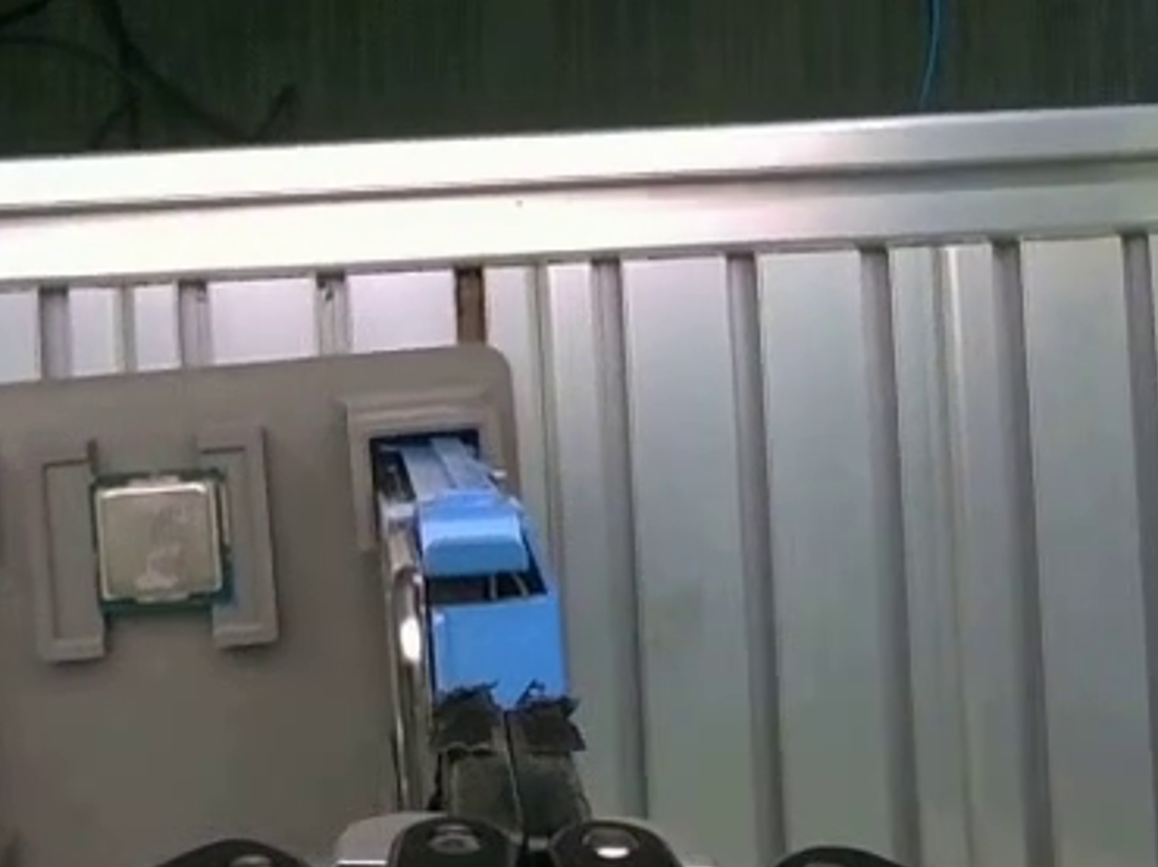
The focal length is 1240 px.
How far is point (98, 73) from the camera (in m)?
1.169
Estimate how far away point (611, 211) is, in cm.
35.9
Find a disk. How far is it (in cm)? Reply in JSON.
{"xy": [467, 558], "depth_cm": 19.4}
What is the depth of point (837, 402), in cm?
35.9
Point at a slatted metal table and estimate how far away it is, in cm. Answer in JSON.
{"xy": [1028, 564], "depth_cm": 35.9}
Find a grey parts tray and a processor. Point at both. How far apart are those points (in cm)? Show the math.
Grey parts tray: pixel (302, 439), depth ~ 34.5 cm
Processor: pixel (154, 539), depth ~ 33.1 cm
Gap across the image ~ 4.6 cm
Depth gap = 34.5 - 33.1 = 1.4 cm
Total distance = sqrt(gap across the image**2 + depth gap**2) = sqrt(4.6**2 + 1.4**2) = 4.8 cm
